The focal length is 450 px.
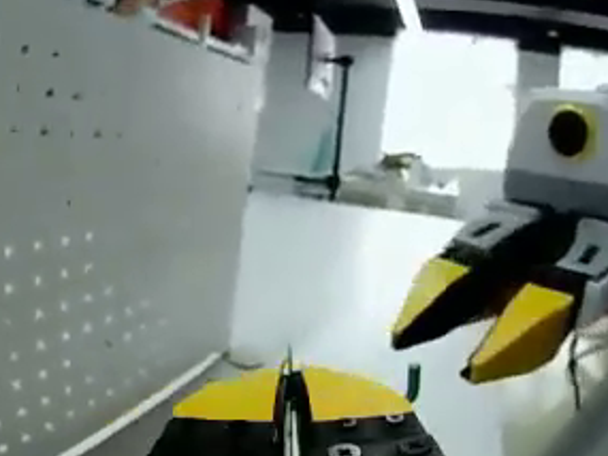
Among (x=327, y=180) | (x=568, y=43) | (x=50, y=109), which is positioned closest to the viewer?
(x=50, y=109)

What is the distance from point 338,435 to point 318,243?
119.1cm

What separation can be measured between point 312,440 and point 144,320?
1.198 feet

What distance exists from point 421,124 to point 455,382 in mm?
4858

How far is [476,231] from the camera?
0.212 m

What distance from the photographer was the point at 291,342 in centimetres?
65.0

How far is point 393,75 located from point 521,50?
5.427 ft

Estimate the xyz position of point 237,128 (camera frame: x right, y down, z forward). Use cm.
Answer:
(-7.5, -11.2, 50.4)

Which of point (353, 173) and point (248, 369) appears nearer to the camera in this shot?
point (248, 369)

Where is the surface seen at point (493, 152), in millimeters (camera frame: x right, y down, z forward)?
(2193, -810, 4848)

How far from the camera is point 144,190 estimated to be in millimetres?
370

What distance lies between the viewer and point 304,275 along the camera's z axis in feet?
3.193

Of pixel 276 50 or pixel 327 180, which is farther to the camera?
pixel 276 50

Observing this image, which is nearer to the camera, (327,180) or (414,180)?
(327,180)

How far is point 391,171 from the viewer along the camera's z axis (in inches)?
150.87

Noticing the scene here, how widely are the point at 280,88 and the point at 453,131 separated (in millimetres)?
2094

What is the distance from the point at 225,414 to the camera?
0.284 feet

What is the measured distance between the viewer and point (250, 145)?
0.544 m

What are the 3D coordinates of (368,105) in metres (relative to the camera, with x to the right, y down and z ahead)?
(0.775, -1.450, 5.242)

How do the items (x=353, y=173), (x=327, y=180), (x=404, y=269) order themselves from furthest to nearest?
(x=353, y=173) > (x=327, y=180) > (x=404, y=269)

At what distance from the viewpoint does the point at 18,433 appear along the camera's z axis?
0.268 m

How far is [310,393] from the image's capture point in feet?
0.308

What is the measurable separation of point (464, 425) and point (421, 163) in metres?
3.703
